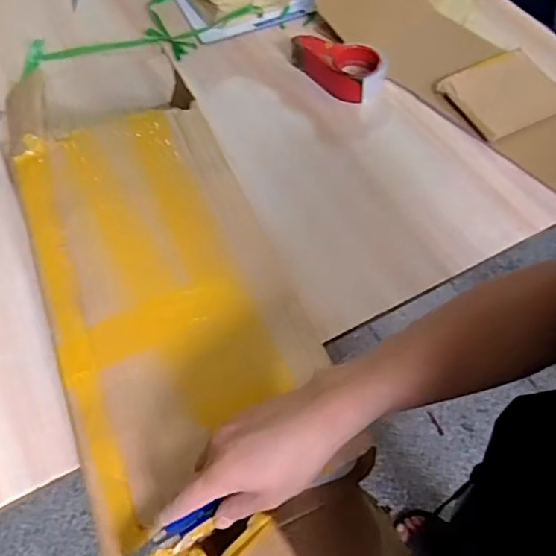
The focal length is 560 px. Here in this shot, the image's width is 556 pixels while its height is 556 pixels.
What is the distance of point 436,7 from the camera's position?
1.077 m

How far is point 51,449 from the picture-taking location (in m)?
0.667

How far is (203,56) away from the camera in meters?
1.060

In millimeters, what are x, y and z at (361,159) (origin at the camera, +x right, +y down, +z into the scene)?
(134, -192, 901)

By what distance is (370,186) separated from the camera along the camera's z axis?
869 millimetres

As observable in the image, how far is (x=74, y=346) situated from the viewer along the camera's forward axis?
605 millimetres

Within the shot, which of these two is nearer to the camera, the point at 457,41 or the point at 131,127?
the point at 131,127

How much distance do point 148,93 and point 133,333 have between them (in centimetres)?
58.4

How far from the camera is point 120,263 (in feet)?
2.185

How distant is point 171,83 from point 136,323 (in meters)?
0.574

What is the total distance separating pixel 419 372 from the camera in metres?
0.415

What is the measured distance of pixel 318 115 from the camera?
960mm

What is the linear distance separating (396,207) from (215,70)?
0.438 meters

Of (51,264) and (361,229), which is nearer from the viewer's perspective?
(51,264)

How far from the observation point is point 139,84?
1035 millimetres

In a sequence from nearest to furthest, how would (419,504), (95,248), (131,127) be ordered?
(95,248), (131,127), (419,504)

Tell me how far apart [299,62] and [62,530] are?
3.911 ft

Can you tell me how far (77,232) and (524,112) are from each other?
717 mm

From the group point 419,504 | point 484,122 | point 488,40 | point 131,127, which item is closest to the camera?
point 131,127

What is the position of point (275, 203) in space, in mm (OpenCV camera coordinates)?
(-4, -109, 827)

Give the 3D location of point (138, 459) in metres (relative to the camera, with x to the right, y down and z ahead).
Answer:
(-0.130, 0.169, 0.527)

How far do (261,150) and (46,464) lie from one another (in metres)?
0.538

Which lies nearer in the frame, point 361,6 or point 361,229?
point 361,229
